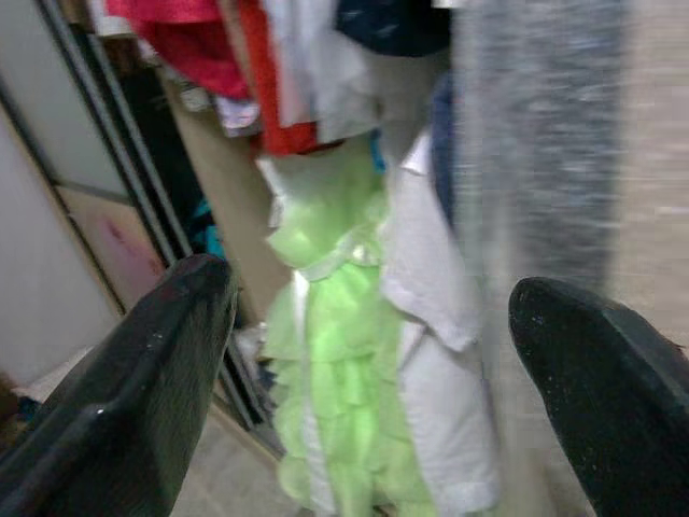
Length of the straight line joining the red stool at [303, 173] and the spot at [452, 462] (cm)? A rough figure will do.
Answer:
not found
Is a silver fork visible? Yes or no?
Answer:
no
Point to the frilled lime-green fabric garment.
Answer:
[345, 357]
